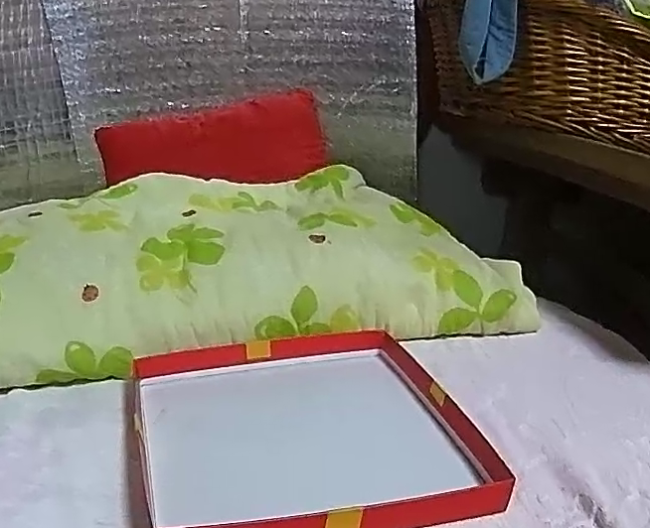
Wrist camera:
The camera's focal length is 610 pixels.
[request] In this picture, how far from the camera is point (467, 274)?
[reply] 737 millimeters.
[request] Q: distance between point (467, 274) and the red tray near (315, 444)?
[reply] 337 millimeters.
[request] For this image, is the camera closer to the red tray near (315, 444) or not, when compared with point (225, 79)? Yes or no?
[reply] Yes.
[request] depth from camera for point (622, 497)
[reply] 456 millimeters.
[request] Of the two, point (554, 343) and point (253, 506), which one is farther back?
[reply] Point (554, 343).
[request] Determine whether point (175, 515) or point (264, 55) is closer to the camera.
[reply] Point (175, 515).
